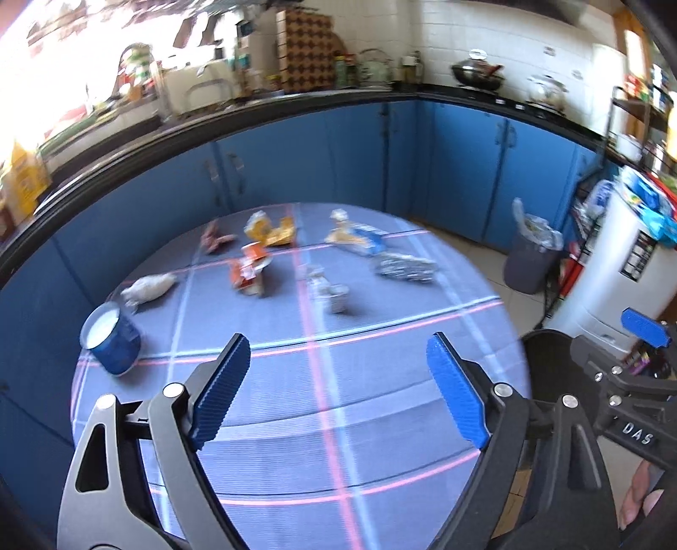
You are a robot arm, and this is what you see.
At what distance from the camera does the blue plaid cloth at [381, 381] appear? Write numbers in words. two hundred twenty-two millimetres
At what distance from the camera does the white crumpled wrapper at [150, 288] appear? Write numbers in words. two hundred ninety-five millimetres
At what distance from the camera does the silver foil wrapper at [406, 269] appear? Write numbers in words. three hundred three millimetres
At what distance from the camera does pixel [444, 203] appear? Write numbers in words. one thousand three hundred thirty-seven millimetres
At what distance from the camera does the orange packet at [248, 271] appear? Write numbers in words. three hundred seven millimetres
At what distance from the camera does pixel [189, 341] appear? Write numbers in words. two hundred fifty-eight millimetres
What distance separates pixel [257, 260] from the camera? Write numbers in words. three hundred twelve millimetres
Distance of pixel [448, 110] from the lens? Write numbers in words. one thousand fifteen millimetres
